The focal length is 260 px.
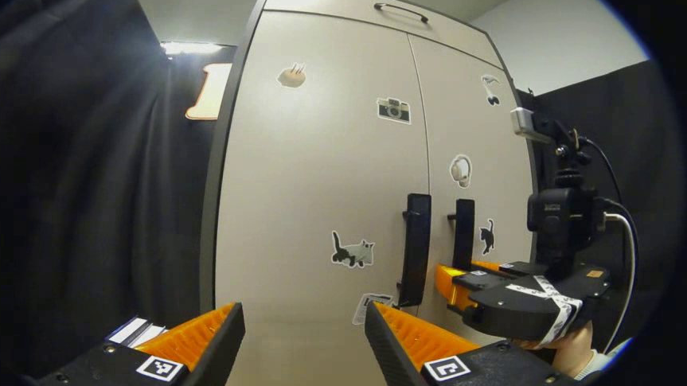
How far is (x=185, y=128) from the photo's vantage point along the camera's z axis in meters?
0.79

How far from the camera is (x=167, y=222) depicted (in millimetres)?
723

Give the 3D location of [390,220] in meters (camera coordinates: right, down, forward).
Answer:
(0.056, 0.036, 0.298)

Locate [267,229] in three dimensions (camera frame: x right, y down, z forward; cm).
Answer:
(-8.1, 4.5, 26.0)

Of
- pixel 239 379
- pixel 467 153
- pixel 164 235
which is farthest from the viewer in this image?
pixel 164 235

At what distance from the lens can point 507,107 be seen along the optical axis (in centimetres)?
38.4

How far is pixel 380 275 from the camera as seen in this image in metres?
0.29

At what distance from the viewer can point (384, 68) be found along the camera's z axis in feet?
1.09

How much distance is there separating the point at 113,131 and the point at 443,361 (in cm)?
94.7

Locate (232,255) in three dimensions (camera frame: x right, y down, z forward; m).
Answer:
(-0.116, 0.076, 0.245)

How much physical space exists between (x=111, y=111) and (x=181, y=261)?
24.84 inches

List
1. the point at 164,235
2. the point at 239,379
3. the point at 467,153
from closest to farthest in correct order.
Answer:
the point at 239,379 < the point at 467,153 < the point at 164,235

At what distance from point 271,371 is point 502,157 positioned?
1.600 feet

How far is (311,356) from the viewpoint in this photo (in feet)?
0.84

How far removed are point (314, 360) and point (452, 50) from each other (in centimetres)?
60.7

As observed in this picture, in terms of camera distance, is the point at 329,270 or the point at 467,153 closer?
the point at 329,270

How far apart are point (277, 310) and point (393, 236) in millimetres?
166

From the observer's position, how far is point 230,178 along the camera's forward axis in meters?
0.25

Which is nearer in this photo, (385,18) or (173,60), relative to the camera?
(385,18)

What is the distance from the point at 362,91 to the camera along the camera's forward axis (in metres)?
0.31

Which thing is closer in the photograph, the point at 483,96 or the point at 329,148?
the point at 329,148

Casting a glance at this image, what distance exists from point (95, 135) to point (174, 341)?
78.5 centimetres

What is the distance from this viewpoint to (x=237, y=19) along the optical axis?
1431mm
